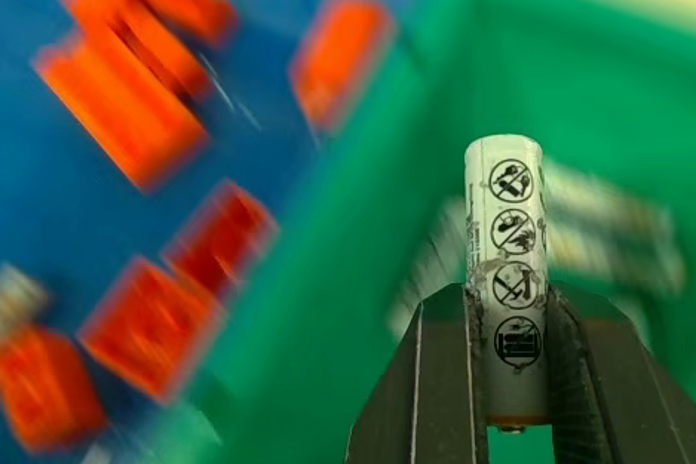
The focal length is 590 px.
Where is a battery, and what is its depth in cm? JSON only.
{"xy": [508, 285], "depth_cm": 9.1}
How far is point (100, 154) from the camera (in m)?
0.213
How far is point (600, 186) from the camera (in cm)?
18.5
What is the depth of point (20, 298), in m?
0.189
